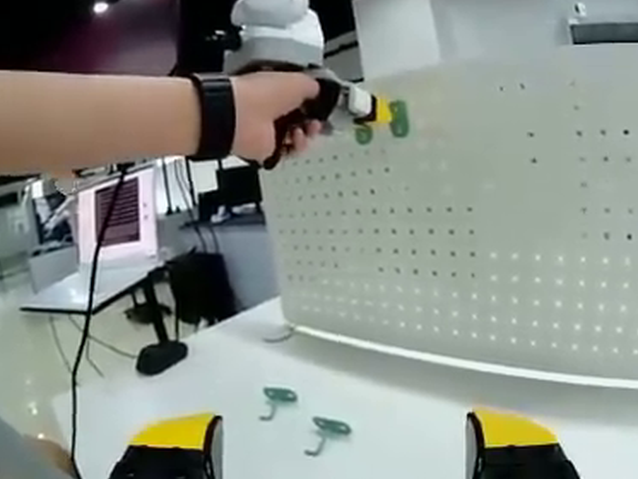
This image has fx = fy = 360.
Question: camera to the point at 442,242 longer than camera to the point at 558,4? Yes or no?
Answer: no

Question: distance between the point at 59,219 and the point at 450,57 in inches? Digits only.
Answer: 187.5

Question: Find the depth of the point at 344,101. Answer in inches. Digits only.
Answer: 11.8

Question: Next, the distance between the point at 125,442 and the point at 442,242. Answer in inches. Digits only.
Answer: 18.0

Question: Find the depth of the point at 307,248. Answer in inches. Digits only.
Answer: 22.0

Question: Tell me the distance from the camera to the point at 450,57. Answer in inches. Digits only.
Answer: 95.7

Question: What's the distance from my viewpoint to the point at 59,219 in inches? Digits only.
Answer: 150.8

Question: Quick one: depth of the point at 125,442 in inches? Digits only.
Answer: 13.5

